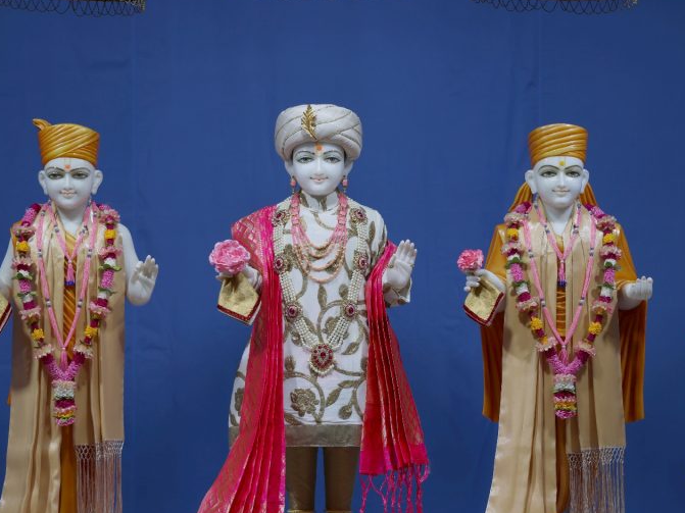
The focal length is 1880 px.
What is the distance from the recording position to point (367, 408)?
6.96 meters

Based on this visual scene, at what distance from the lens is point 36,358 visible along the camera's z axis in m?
6.88

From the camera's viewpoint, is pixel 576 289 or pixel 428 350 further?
pixel 428 350

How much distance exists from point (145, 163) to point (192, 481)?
138 centimetres

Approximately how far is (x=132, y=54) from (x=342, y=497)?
2.16m

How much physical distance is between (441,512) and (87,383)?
6.26 ft

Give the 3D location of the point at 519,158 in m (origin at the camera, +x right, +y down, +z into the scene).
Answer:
(0.75, -0.42, 7.99)

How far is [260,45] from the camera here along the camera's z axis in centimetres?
800

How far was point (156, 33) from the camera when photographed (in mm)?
7947

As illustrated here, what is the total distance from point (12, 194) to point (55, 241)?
43.6 inches

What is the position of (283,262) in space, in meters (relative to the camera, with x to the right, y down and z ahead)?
(-0.22, 0.02, 6.97)

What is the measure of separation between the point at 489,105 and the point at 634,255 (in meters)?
0.89

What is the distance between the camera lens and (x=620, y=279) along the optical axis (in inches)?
272

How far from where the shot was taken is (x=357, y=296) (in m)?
6.97

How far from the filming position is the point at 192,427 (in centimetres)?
803

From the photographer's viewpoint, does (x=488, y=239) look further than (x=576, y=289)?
Yes

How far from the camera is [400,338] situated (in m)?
8.04

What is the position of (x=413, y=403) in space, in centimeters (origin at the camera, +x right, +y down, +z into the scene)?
(27, 55, 709)

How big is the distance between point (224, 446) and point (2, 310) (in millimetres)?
1567

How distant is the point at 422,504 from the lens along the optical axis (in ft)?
25.4
